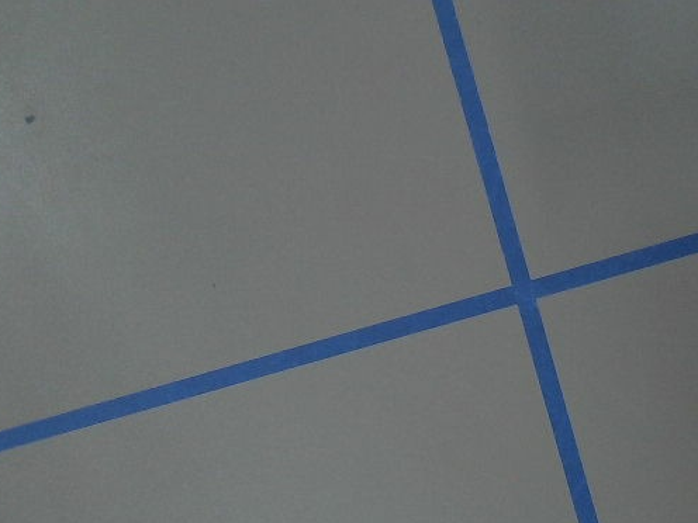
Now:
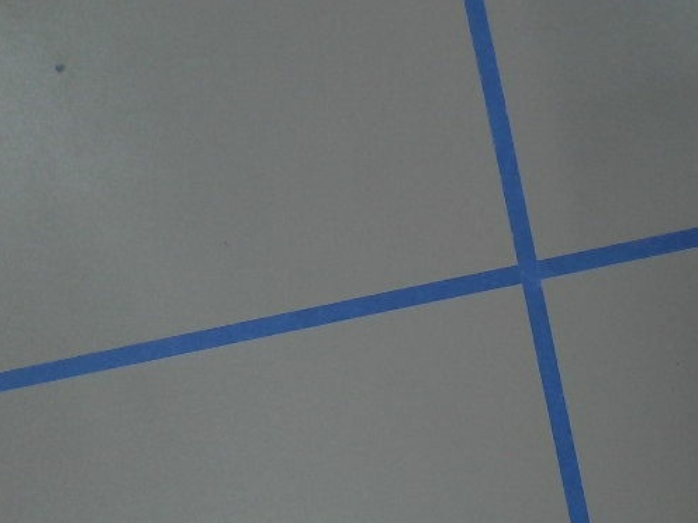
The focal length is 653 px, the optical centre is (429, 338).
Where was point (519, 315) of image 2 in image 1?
[517, 336]
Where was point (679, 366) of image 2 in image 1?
[681, 375]
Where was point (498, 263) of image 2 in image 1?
[492, 286]
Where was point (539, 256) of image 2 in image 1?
[533, 276]
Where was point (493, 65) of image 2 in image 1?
[471, 85]
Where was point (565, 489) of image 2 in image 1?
[575, 509]
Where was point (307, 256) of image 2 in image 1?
[297, 292]
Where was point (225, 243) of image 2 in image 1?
[213, 286]
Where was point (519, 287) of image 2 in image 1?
[515, 308]
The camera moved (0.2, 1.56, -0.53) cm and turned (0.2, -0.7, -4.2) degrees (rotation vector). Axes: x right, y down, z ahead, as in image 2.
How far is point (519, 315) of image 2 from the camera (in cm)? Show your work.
Same point in image 1: (517, 336)
Lens distortion: small
With the camera's turn undone = (517, 336) rotated by (-0.2, 0.7, 4.2) degrees = (525, 345)
Shift in y = 345 - 315 = 30 px
Pixels from centre = 345 - 338 = 7 px
Depth = (focal length × move down - pixels from centre × move ahead) / shift = (653 × 1.56 - 7 × (-0.53)) / 30 = (1018.68 - (-3.71)) / 30 = 1022.39 / 30 = 34.1 cm
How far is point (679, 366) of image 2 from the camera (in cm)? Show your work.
Same point in image 1: (681, 375)
Lens distortion: small
With the camera's turn undone = (681, 375) rotated by (-0.2, 0.7, 4.2) degrees = (687, 396)
Shift in y = 396 - 366 = 30 px
Pixels from centre = 396 - 338 = 58 px
Depth = (focal length × move down - pixels from centre × move ahead) / shift = (653 × 1.56 - 58 × (-0.53)) / 30 = (1018.68 - (-30.74)) / 30 = 1049.42 / 30 = 35.0 cm
